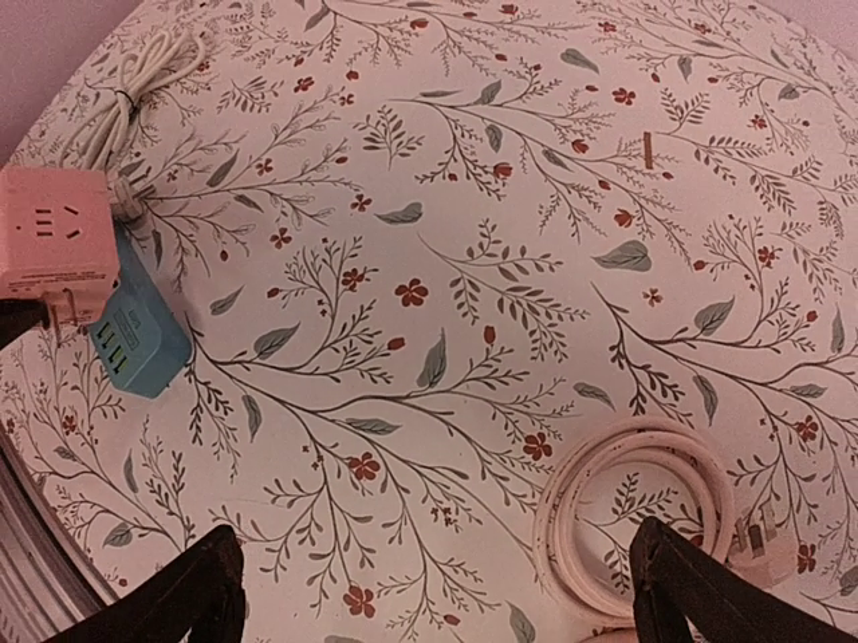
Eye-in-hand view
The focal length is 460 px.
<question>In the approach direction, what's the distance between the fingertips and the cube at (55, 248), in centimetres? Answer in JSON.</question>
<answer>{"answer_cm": 8.6}</answer>
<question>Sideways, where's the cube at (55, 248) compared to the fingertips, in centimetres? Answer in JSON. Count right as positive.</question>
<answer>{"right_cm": -16.1}</answer>
